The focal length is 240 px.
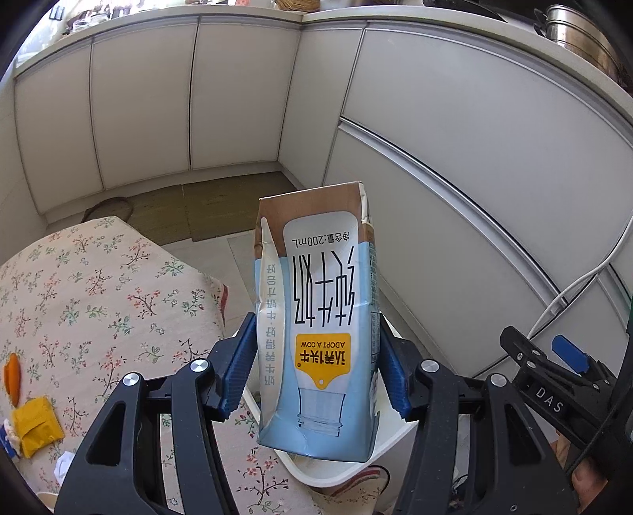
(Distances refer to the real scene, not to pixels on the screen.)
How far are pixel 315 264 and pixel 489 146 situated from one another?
0.43 metres

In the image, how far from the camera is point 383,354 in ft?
0.30

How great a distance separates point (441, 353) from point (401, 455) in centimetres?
27.0

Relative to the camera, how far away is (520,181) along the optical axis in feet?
0.94

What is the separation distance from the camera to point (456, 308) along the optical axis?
462mm

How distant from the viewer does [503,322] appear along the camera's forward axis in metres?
0.36

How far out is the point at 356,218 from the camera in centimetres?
9.6

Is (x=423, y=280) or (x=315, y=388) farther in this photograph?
(x=423, y=280)

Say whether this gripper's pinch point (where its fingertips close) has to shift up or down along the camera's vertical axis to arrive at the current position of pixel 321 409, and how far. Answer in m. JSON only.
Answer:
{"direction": "down", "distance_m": 0.022}

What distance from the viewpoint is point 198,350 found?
0.833ft

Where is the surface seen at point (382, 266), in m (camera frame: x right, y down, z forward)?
(0.178, 0.019, 0.645)

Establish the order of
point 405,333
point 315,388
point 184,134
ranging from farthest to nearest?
point 184,134 → point 405,333 → point 315,388

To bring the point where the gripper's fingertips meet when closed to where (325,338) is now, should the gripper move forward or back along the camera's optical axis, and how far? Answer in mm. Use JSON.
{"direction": "back", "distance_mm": 42}

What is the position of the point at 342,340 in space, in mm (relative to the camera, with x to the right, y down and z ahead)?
(10, 30, 86)

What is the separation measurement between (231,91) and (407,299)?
0.93 m

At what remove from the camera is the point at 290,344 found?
0.09 meters

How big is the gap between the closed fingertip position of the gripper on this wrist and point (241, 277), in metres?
0.58

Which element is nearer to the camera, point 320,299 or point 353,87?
point 320,299

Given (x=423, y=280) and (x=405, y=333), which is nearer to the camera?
(x=423, y=280)

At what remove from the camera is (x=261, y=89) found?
77.2 cm

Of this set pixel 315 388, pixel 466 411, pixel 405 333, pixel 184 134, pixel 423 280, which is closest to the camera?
pixel 466 411

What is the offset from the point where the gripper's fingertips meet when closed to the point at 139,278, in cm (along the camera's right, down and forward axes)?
(-27.1, -0.5, 17.2)

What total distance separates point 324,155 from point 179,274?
1.976 ft

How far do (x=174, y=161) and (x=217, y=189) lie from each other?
0.755 ft

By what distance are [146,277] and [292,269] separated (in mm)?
324

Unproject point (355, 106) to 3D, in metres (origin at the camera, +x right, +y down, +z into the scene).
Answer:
(0.107, -0.416, 0.567)

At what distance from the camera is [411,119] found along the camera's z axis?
17.38 inches
